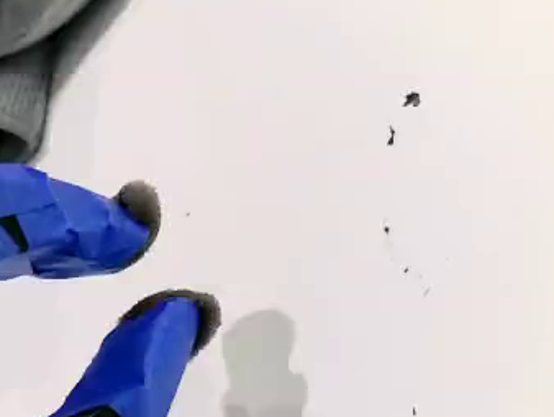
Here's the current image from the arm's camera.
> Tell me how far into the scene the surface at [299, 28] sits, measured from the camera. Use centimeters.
18.3 centimeters
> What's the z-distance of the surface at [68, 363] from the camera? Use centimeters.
19.9 centimeters
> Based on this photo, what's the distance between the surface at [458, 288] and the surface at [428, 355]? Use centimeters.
1.3 centimeters
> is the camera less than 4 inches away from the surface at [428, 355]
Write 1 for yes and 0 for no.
0
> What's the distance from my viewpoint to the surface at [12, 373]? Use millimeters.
213 millimeters
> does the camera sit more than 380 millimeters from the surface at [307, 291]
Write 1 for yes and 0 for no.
0
